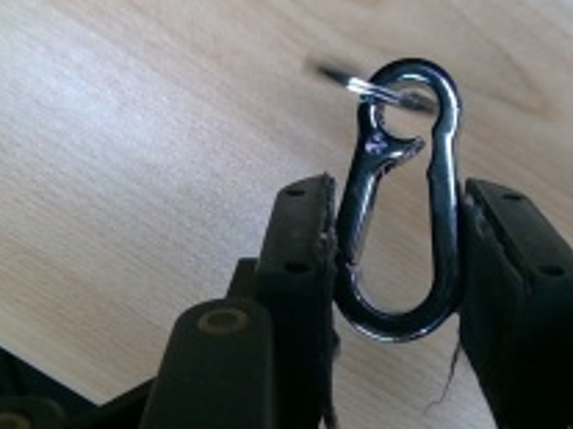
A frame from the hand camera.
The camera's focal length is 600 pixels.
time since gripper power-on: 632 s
### Calculate the distance from the small metal clip at (399,208) to the surface at (142,361). Answer in centimetres. Say it as you would aloud.
eight centimetres

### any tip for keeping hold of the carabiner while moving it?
keep a firm grip on both sides

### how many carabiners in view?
just one

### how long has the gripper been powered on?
The gripper has been on for 632 s.

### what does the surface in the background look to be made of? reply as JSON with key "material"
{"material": "wood or wood-effect laminate"}

